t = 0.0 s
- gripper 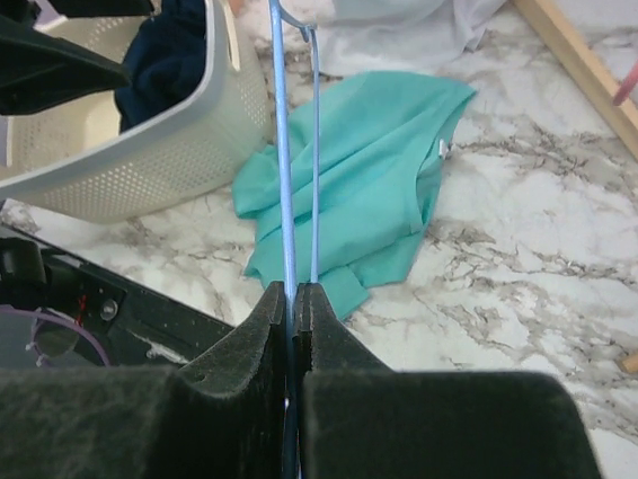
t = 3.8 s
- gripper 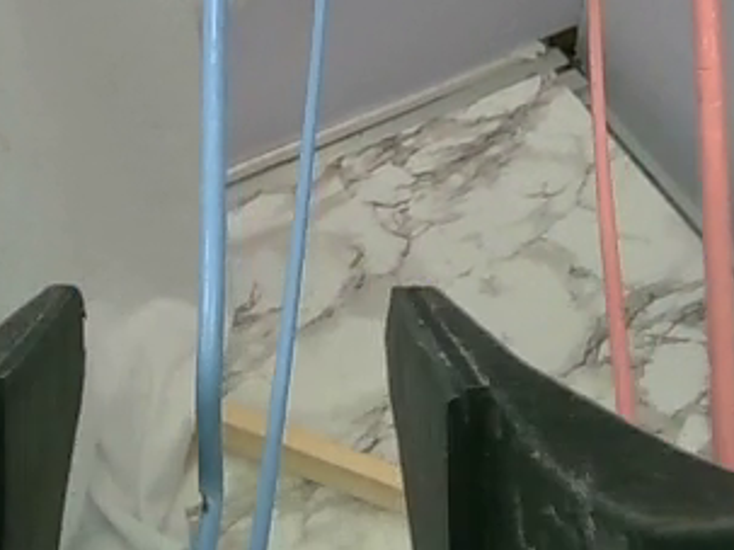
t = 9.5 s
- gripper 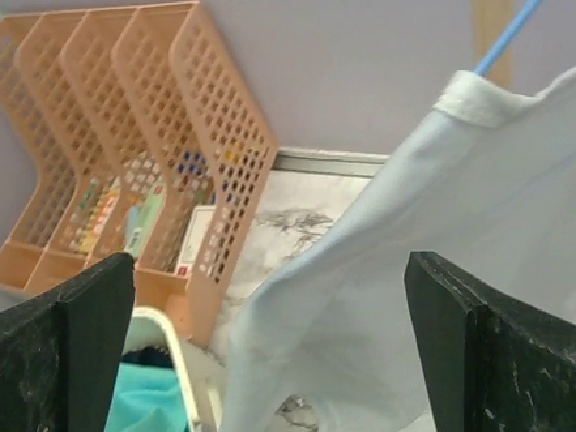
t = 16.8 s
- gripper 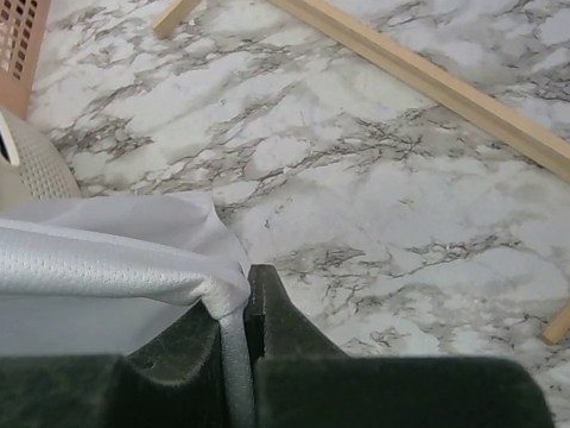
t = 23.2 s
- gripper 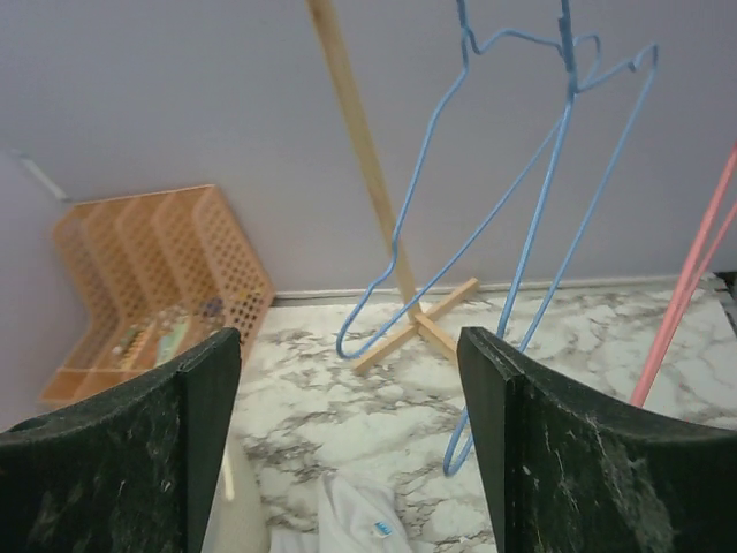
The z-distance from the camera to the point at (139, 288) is 920 millimeters.
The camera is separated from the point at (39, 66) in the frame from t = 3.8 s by 411 millimeters.
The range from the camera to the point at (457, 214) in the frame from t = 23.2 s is 740 millimeters.
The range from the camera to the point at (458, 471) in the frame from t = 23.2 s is 609 millimeters.
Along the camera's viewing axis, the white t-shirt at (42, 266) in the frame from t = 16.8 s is 103 millimeters out.
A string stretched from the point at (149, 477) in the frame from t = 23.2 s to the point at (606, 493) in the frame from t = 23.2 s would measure 78 millimeters.
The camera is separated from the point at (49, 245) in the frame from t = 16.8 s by 106 millimeters.
